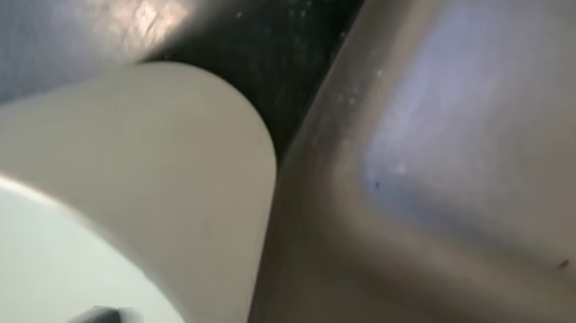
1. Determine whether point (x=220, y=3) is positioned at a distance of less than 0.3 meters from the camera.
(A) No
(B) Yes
B
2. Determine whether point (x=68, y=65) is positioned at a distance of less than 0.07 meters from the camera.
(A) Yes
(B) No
B
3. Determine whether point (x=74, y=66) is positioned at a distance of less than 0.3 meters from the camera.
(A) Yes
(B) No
A
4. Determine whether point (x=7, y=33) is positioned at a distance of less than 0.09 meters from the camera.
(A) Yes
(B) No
B
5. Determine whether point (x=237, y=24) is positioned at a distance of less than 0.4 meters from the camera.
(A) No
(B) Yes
B
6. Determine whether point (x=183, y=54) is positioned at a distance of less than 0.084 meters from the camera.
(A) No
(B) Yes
A
